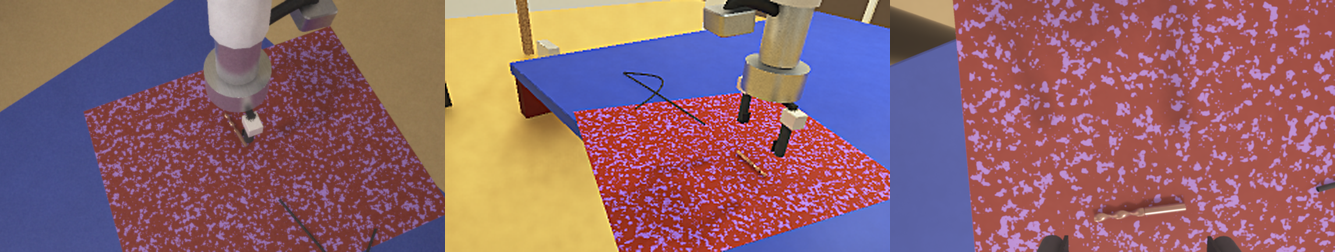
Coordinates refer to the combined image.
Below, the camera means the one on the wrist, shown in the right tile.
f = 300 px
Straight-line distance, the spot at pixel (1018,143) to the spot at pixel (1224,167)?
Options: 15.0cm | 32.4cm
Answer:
15.0cm
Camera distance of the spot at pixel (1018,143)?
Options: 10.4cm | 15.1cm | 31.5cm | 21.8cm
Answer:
21.8cm
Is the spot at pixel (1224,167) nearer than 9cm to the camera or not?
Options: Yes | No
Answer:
No
